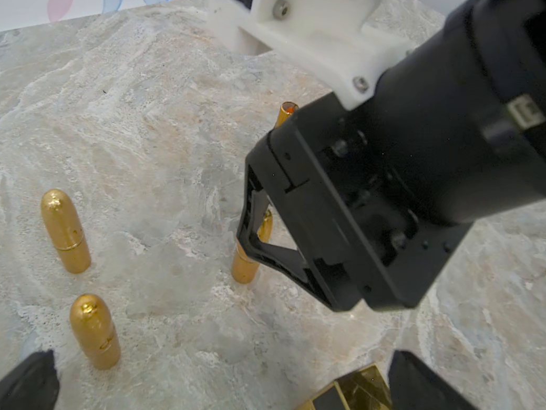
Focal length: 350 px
How far must you still advance to be level with the rounded gold cap at 92,324 in cm? Round it.
5 cm

In this wrist-cam shot, is the rounded gold cap at 92,324 right of the fingers? (yes/no)
no

